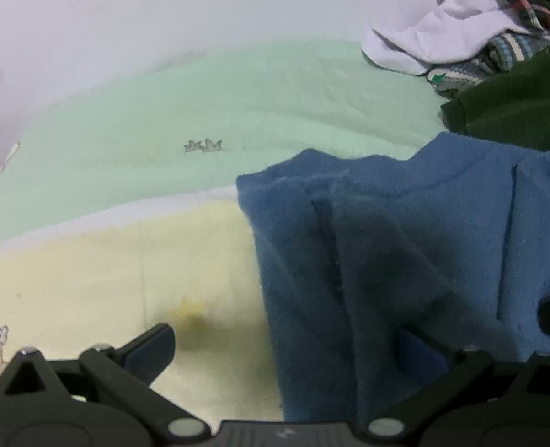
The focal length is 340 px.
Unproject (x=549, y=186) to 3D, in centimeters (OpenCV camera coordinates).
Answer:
(17.2, -2.7, 16.3)

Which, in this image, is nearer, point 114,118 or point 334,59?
point 114,118

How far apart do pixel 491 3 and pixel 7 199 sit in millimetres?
515

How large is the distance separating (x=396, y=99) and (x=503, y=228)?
0.18 m

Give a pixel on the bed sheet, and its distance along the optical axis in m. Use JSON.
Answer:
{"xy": [141, 132], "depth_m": 0.281}

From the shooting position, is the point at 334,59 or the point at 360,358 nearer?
the point at 360,358

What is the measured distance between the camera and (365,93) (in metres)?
0.30

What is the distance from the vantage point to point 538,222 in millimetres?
153

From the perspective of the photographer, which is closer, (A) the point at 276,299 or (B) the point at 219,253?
(A) the point at 276,299

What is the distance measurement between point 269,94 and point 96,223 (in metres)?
0.19

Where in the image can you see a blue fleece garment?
[415,233]

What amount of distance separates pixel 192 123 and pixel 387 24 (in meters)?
0.27

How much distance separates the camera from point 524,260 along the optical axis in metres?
0.15

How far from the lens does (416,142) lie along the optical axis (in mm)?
250

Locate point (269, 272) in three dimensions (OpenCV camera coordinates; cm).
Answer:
(-0.3, 2.3, 15.7)

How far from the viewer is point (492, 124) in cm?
20.8

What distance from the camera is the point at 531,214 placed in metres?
0.16

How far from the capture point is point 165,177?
9.42 inches

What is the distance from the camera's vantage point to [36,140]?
0.30 metres
